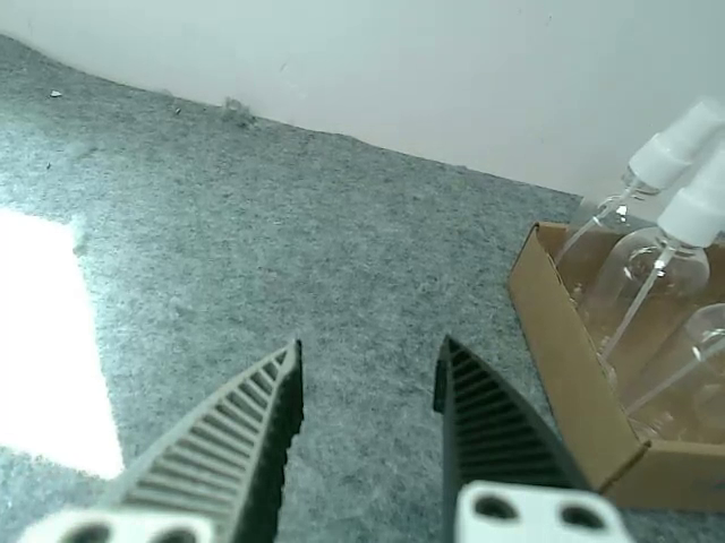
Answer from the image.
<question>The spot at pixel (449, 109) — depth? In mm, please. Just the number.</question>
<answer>451</answer>
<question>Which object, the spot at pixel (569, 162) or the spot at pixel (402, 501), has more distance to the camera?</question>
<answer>spot at pixel (569, 162)</answer>
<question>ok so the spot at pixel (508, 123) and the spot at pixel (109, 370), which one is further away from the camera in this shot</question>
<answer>spot at pixel (508, 123)</answer>
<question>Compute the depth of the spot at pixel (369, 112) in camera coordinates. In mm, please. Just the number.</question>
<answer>468</answer>
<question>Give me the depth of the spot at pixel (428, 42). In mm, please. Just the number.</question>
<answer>418</answer>
